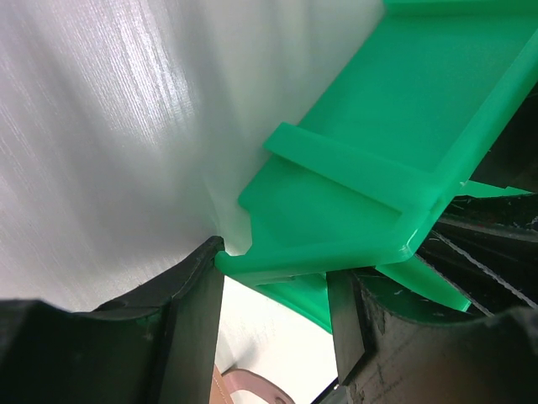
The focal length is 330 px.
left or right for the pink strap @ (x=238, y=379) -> left
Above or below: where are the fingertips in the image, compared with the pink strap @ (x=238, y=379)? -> above
